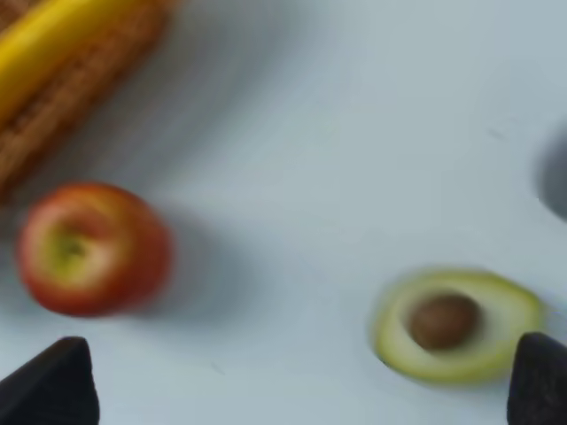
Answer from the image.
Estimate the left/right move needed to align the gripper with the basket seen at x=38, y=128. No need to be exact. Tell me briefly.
Looks like 154 millimeters left.
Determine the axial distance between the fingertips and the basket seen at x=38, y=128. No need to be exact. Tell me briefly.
Roughly 230 millimeters ahead of the tips.
